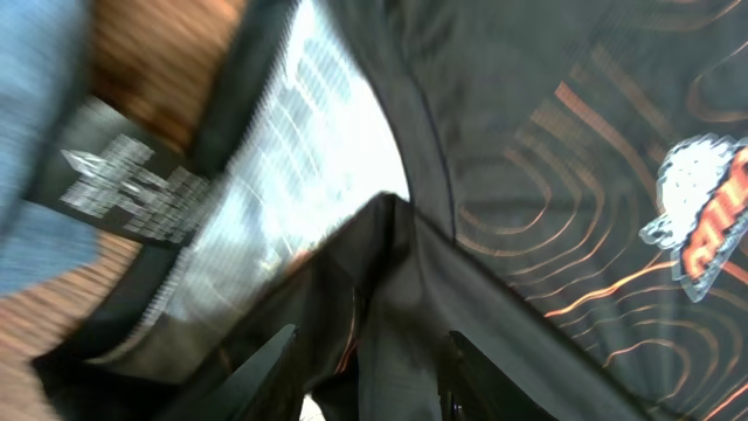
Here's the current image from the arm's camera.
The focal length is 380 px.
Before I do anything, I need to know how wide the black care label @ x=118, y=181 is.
3 cm
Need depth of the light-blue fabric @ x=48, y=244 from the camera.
9 cm
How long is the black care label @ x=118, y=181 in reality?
4 cm
